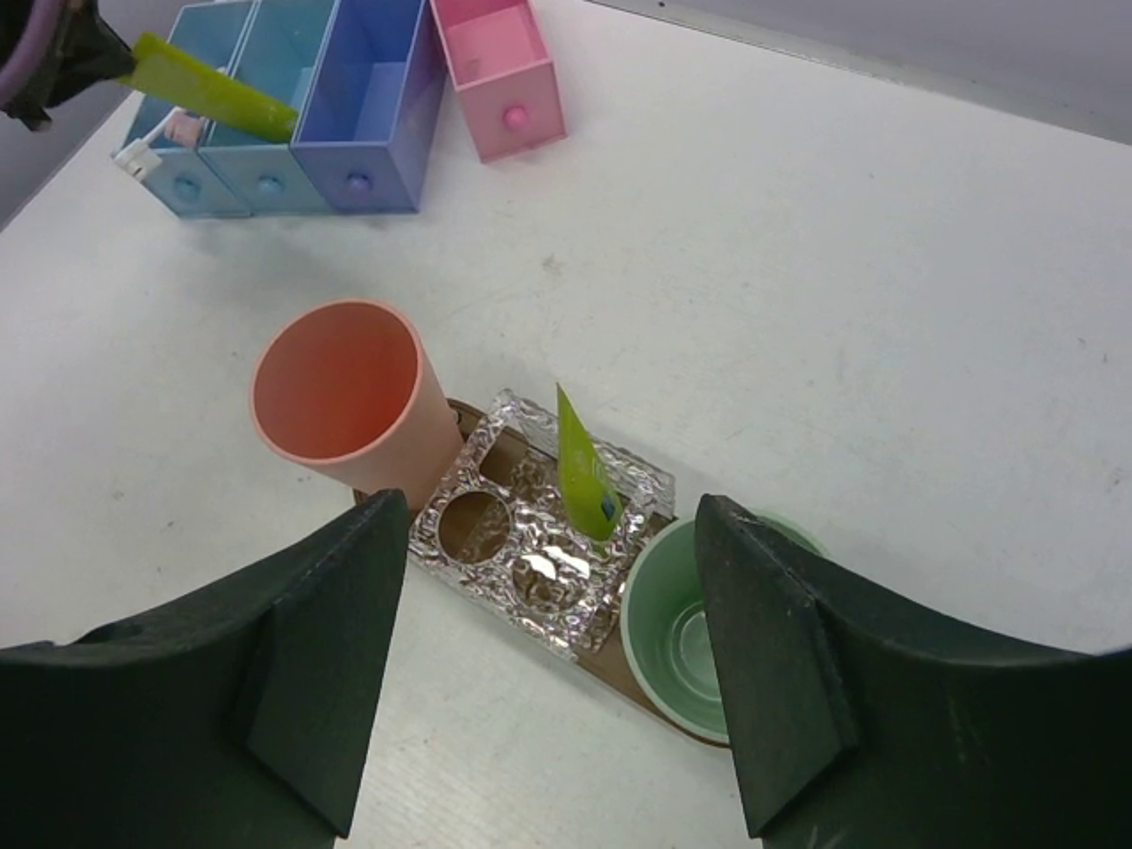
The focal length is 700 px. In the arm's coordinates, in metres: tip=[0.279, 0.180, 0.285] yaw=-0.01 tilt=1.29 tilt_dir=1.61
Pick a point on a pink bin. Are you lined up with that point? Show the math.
Pink bin: pixel (508, 87)
Spot straight below the gripper: (633, 649)
Gap right in the image ≈ -0.071 m
Gap up in the image ≈ 0.384 m
Image right, in the arm's axes = (cos(yaw), sin(yaw)) = (cos(-0.01), sin(-0.01)) = (1.000, -0.010)
Image up, in the arm's axes = (-sin(yaw), cos(yaw)) = (0.010, 1.000)
Move = gap right * image right + gap up * image up = -0.071 * (1.000, -0.010) + 0.384 * (0.010, 1.000) = (-0.067, 0.385) m
Goal = tip + move = (0.279, 0.180) + (-0.067, 0.385) = (0.212, 0.565) m
Distance to move = sqrt((-0.067)^2 + 0.385^2) = 0.391 m
Lined up (within 0.02 m)? 0.391 >= 0.02, so no
